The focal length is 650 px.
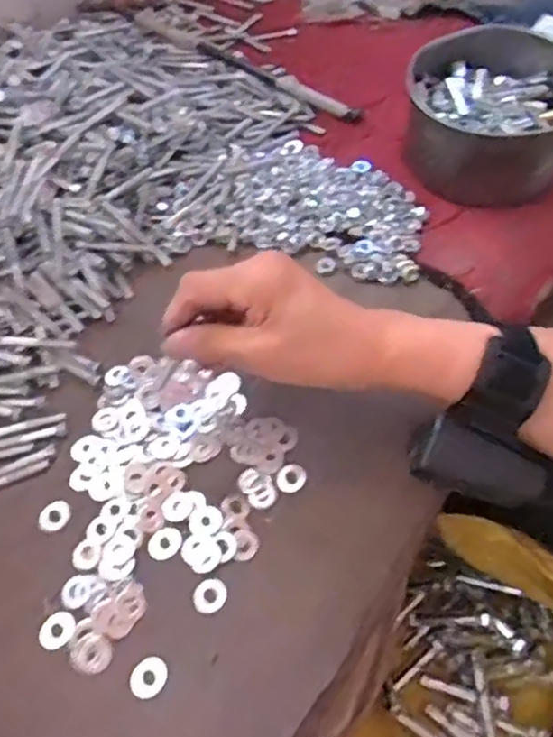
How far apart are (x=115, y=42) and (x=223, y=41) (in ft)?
0.411

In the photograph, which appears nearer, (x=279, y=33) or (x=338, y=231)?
(x=338, y=231)

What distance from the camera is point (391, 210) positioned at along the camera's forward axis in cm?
51.5

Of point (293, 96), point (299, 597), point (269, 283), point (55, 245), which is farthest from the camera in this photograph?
point (293, 96)

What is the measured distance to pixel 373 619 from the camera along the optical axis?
38.9 cm

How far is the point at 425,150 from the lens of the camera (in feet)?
1.667

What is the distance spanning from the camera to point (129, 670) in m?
0.361

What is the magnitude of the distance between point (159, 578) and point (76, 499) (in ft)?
0.240

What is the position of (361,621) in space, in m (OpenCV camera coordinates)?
(0.047, 0.140, 0.388)

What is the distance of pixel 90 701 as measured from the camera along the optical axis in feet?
1.162

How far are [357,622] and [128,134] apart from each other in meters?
0.376

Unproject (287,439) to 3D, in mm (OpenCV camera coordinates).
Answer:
(7, 44, 429)

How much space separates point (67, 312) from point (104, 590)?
195 millimetres

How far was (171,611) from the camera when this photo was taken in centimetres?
37.5

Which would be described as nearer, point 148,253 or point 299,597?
point 299,597

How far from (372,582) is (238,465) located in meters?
0.104

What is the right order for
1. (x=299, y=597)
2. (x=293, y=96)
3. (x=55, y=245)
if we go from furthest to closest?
1. (x=293, y=96)
2. (x=55, y=245)
3. (x=299, y=597)

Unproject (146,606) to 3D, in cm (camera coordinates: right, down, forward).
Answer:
(-7.2, 12.9, 37.5)

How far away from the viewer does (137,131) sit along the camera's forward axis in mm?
504

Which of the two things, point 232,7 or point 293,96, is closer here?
point 293,96

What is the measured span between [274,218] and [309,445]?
18.7 cm

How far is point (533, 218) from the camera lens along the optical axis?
51.1cm

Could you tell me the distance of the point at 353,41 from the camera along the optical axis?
67.4 centimetres
